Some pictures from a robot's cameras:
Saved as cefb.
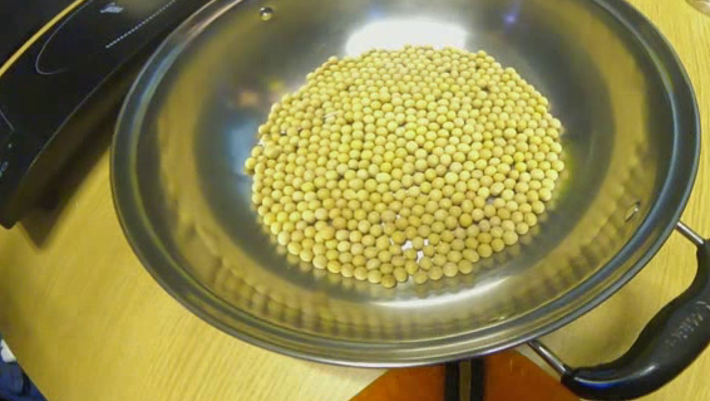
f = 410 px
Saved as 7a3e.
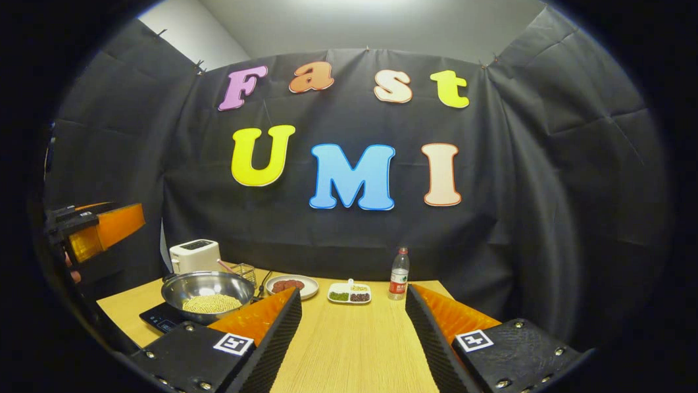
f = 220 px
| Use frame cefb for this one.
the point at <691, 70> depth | 22.2 centimetres |
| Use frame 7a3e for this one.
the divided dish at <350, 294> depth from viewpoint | 69.3 centimetres |
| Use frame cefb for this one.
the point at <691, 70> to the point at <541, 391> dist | 30.5 centimetres |
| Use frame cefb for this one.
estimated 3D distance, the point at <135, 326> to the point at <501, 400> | 19.0 centimetres |
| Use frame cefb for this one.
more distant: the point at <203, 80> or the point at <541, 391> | The point at <203, 80> |
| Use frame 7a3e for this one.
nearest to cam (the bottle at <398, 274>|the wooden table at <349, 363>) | The wooden table |
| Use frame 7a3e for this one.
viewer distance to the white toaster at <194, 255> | 59.1 centimetres |
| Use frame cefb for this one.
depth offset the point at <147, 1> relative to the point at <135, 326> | 10.3 centimetres |
